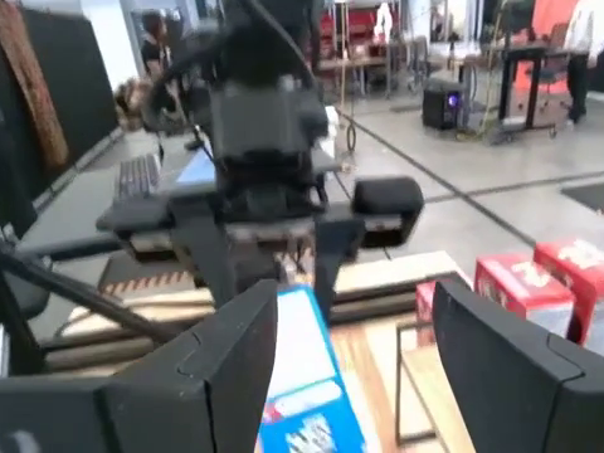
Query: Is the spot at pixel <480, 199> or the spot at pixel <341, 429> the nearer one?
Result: The spot at pixel <341, 429>.
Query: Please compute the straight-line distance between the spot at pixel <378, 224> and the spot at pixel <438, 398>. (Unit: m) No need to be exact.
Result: Roughly 0.2 m.
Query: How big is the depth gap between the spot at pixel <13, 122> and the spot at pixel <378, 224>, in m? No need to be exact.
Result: The spot at pixel <13, 122> sits 2.9 m further back.
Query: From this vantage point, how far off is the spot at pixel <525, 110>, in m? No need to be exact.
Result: 4.8 m.
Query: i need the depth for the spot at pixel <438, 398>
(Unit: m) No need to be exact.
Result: The spot at pixel <438, 398> sits about 0.4 m away.
